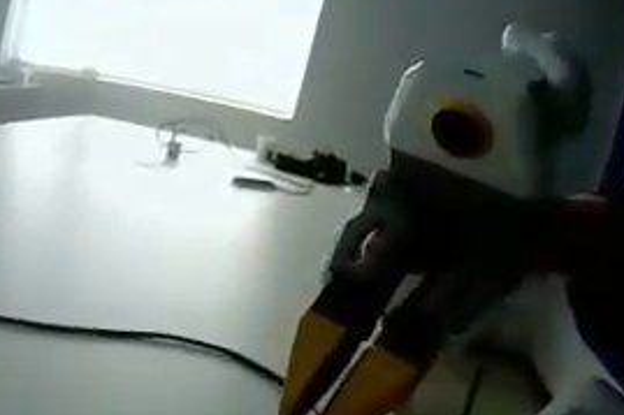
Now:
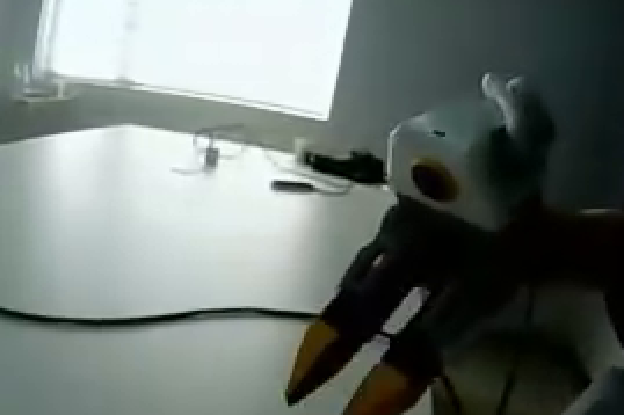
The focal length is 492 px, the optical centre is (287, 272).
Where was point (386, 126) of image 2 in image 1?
[350, 128]
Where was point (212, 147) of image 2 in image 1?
[174, 141]
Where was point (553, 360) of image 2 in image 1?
[515, 369]
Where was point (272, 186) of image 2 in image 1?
[234, 183]
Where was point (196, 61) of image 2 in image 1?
[163, 54]
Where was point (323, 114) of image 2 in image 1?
[288, 113]
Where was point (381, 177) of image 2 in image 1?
[344, 178]
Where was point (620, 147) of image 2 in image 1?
[585, 158]
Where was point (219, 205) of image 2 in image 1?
[179, 200]
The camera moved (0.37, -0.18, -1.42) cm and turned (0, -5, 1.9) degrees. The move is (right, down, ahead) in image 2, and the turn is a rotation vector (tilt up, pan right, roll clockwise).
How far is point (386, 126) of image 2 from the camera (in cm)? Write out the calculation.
In image 1: (350, 128)
Lens distortion: too large to triangulate
Estimated depth: about 218.5 cm
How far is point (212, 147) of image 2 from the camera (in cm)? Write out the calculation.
In image 1: (174, 141)
Lens distortion: small
Corrected for the turn = (174, 141) rotated by (0, 5, -1.9) degrees = (214, 146)
Disparity in x = 214 - 212 = 2 px, too small to triangulate
Estimated depth: about 150.8 cm
